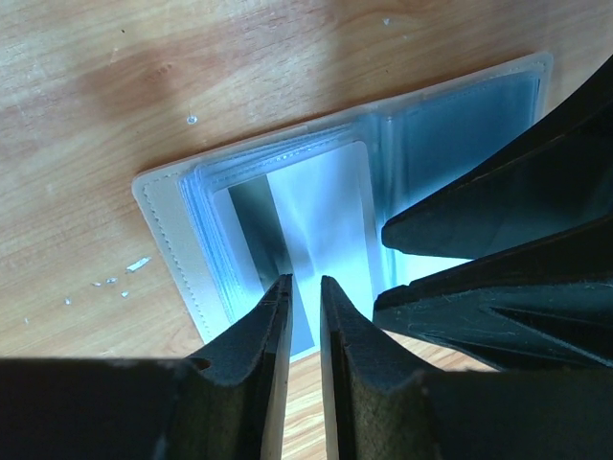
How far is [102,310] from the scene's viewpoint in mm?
148

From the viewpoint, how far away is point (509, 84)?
0.515ft

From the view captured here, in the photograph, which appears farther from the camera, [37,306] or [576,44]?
[576,44]

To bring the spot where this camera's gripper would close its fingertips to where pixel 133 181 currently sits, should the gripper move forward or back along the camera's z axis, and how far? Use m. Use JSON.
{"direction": "back", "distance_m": 0.020}

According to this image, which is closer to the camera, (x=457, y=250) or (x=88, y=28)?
(x=88, y=28)

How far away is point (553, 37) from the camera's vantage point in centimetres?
15.7

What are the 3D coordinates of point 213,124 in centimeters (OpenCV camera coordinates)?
(-2.9, -3.3, 12.9)

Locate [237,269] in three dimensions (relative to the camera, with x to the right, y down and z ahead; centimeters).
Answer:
(-2.6, 1.5, 15.2)

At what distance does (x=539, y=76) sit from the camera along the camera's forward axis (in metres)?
0.16

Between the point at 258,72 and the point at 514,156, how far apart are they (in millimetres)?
82

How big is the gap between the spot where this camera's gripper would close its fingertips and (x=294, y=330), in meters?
0.03

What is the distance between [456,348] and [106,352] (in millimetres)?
127

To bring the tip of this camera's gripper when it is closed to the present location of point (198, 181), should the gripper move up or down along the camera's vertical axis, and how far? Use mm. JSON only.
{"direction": "up", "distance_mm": 35}

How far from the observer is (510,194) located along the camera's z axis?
130 millimetres

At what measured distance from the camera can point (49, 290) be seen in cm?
13.7

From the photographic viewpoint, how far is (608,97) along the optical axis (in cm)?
10.6

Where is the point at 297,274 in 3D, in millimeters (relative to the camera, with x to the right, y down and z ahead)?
(-4, 17, 161)

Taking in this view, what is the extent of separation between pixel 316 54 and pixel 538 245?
0.09 metres

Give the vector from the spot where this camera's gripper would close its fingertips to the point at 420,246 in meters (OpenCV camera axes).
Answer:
(0.043, -0.013, 0.004)

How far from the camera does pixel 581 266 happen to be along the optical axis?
0.09 m

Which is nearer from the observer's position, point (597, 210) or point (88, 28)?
point (88, 28)

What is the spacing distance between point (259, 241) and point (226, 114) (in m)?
0.05

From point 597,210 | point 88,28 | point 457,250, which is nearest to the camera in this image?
point 88,28

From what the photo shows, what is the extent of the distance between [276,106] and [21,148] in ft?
0.24

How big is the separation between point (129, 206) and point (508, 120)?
144 mm

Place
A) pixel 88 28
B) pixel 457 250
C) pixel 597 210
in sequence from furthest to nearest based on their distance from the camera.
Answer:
pixel 457 250
pixel 597 210
pixel 88 28

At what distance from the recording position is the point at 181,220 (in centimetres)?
14.0
